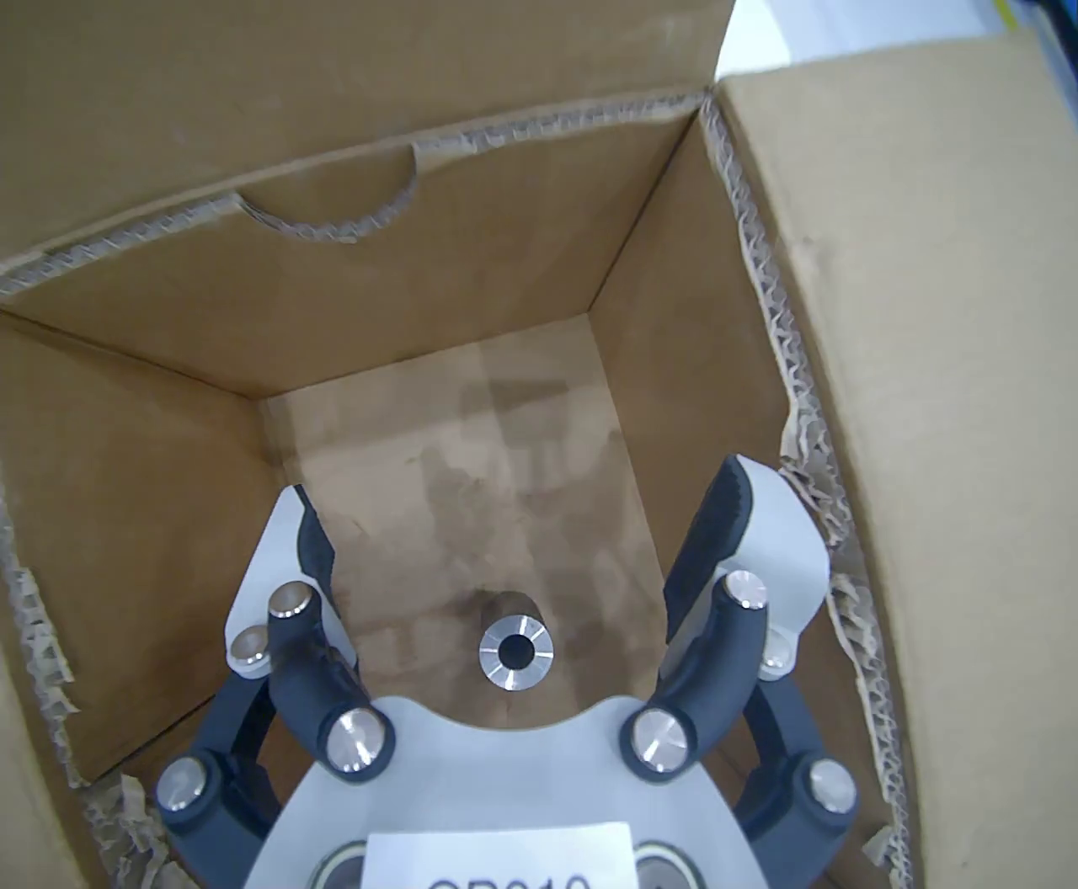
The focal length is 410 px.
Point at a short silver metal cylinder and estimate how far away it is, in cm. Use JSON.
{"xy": [514, 646], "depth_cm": 20.4}
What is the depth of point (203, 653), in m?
0.167
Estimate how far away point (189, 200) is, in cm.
10.3
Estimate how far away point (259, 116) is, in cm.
8.8
